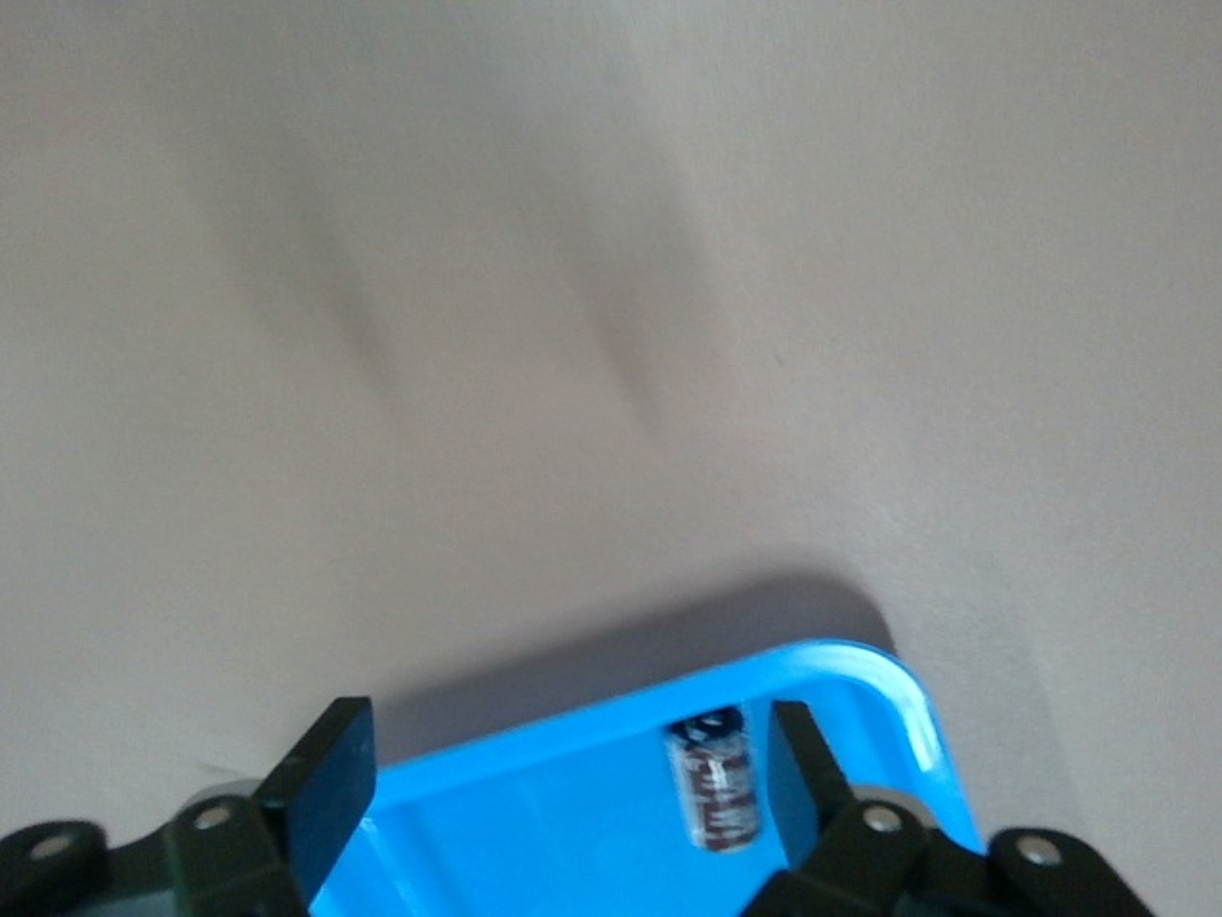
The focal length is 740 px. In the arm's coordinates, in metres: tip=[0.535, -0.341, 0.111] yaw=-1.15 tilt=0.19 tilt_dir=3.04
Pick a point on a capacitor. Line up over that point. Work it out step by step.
Capacitor: at (713, 778)
Where the gripper would land: (619, 552)
Offset right in the image: about 0.034 m
Offset up in the image: about -0.073 m
Image right, in the arm's axes = (cos(yaw), sin(yaw)) = (cos(-1.15), sin(-1.15)) = (0.408, -0.913)
Image up, in the arm's axes = (-sin(yaw), cos(yaw)) = (0.913, 0.408)
Move = offset right * image right + offset up * image up = 0.034 * (0.408, -0.913) + (-0.073) * (0.913, 0.408) = (-0.053, -0.061) m
Goal = tip + move = (0.535, -0.341) + (-0.053, -0.061) = (0.482, -0.402) m
Distance to move = sqrt((-0.053)^2 + (-0.061)^2) = 0.081 m
Already lined up (within 0.02 m)? 0.081 >= 0.02, so no
